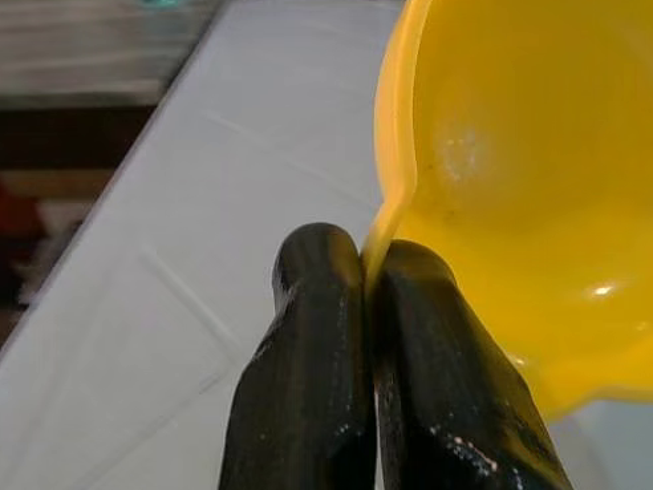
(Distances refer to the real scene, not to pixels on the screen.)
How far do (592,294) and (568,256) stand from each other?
1.2 centimetres

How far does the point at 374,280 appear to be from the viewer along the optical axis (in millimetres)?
87

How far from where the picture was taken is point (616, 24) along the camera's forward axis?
0.138 meters

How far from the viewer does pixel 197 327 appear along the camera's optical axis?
227mm

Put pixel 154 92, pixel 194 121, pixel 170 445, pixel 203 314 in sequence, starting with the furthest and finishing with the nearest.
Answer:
1. pixel 154 92
2. pixel 194 121
3. pixel 203 314
4. pixel 170 445

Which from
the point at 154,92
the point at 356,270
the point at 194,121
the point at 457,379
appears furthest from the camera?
the point at 154,92

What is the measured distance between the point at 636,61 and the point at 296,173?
0.211 m

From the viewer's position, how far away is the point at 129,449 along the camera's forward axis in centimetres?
18.0

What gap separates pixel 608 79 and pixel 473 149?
4.3 cm

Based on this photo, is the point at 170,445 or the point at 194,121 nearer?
the point at 170,445

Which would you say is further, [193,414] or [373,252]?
[193,414]

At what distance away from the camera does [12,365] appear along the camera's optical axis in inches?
8.34

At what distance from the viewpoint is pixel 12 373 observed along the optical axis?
20.8cm

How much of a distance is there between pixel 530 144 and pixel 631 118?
0.030 meters

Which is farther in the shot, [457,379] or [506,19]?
[506,19]

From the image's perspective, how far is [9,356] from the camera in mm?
216

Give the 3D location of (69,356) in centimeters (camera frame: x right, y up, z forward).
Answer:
(-10.3, -4.4, 21.6)

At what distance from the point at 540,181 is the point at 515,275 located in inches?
1.05

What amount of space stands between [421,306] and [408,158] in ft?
0.088

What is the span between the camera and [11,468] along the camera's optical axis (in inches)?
6.93

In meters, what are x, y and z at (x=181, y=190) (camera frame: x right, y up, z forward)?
(-0.086, 0.032, 0.317)

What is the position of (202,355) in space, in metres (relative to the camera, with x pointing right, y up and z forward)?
(-0.049, -0.044, 0.214)

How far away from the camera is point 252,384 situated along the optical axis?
0.214 feet
